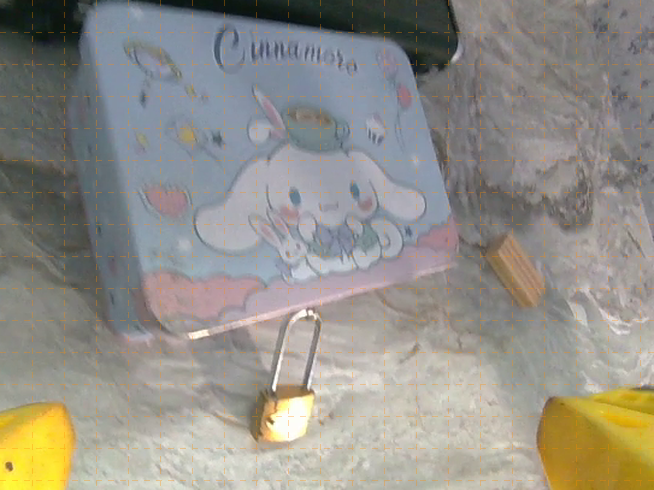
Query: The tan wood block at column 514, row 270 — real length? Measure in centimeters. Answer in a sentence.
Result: Tip to tip, the tan wood block at column 514, row 270 measures about 6.7 cm.
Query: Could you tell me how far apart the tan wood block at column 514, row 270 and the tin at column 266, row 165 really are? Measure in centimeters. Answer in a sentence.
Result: The Euclidean distance from the tan wood block at column 514, row 270 to the tin at column 266, row 165 measures 27.5 cm.
